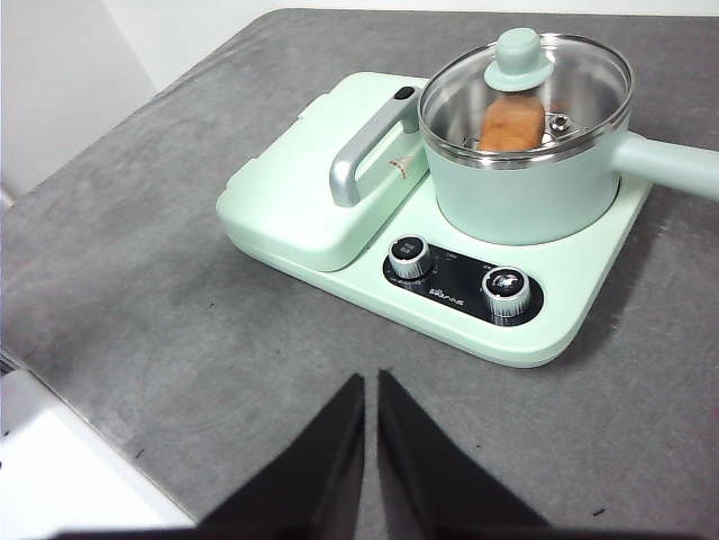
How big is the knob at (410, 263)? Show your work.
Physical span ≈ 3.6 cm
Edges: (410, 235), (410, 279)
Span in the image = 279 - 235 = 44 px
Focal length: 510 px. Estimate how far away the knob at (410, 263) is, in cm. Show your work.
Depth = focal length × physical span / span in the image = 510 × 3.6 / 44 = 41.7 cm
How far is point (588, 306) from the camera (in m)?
0.367
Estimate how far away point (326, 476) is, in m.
0.078
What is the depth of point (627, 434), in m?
0.346
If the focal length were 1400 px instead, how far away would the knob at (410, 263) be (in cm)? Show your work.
Depth = focal length × physical span / span in the image = 1400 × 3.6 / 44 = 114.5 cm
